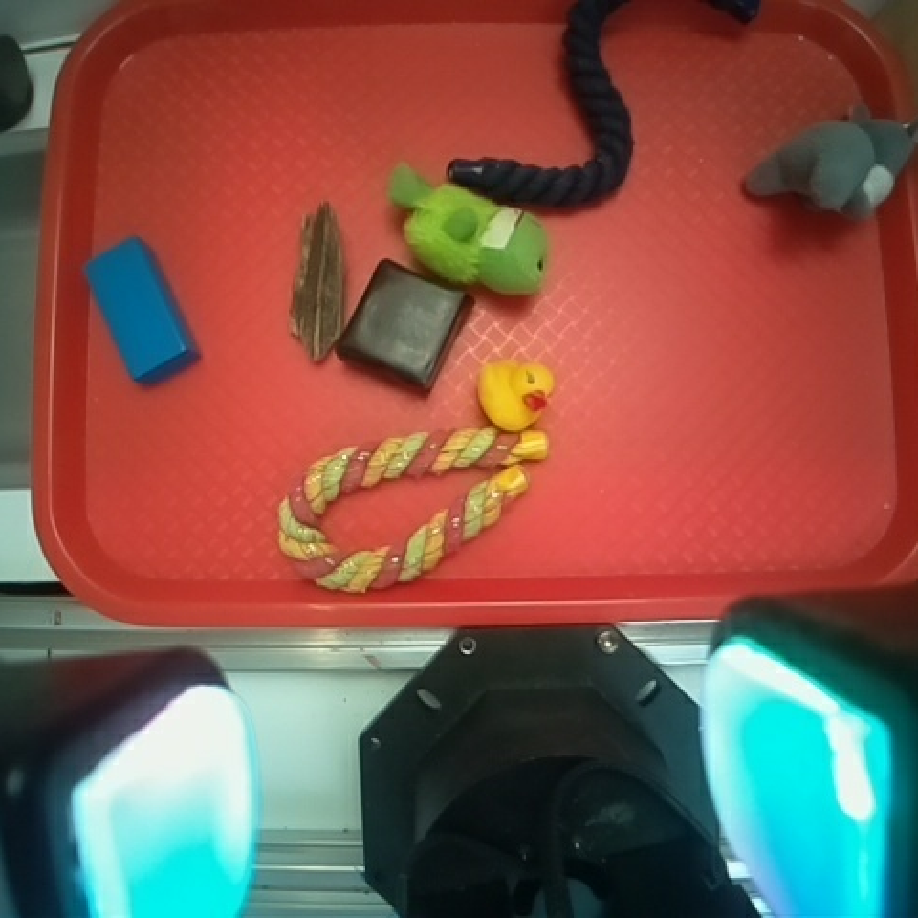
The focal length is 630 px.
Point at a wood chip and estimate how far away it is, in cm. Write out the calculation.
Location: (318, 282)
Edges: (317, 207), (317, 360)
Size in pixels = 360 - 207 = 153 px
Real size ≈ 6.9 cm
Depth = focal length · real size / size in pixels = 630 · 6.9 / 153 = 28.4 cm
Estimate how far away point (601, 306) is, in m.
0.283
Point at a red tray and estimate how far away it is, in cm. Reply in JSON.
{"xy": [725, 421], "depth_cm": 28.1}
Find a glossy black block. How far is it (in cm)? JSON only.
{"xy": [406, 326], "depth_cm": 26.4}
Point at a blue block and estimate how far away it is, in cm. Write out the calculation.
Location: (144, 310)
Edges: (110, 249), (170, 375)
Size in pixels = √((170 - 110)² + (375 - 249)²) = 140 px
Real size ≈ 6.3 cm
Depth = focal length · real size / size in pixels = 630 · 6.3 / 140 = 28.4 cm
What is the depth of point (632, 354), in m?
0.282
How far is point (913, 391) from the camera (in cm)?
27.6
